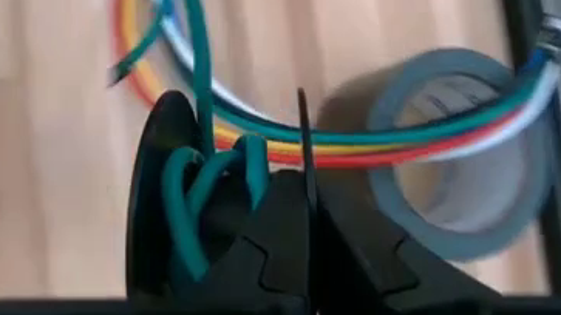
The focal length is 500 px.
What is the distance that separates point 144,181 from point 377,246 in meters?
0.05

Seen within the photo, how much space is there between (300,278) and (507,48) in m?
0.34

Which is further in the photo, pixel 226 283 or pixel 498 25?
pixel 498 25

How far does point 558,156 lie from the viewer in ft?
1.11

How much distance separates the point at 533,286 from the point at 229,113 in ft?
0.81

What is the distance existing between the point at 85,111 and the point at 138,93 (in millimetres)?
30

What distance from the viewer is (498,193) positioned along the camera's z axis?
261 mm

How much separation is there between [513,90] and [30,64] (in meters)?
0.25

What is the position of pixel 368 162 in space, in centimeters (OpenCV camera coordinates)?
(3.8, 0.2, 22.1)

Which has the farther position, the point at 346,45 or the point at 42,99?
the point at 346,45

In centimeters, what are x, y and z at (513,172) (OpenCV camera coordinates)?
(11.9, 0.7, 26.3)

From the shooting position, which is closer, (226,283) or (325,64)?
(226,283)

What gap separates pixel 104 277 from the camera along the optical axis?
0.27 metres

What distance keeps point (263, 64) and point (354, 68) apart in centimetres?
6.0

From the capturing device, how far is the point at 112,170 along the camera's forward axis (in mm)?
272

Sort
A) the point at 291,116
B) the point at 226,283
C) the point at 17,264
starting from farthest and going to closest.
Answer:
1. the point at 291,116
2. the point at 17,264
3. the point at 226,283

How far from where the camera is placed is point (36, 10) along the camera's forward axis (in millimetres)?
260

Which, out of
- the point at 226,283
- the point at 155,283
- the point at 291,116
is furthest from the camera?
the point at 291,116

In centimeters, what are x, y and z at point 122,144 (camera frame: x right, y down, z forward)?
(-8.8, -0.8, 27.4)

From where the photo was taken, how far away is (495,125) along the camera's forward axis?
0.774ft

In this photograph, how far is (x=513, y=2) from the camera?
13.45 inches

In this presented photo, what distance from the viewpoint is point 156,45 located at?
0.899 ft

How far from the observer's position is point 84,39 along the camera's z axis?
0.27m
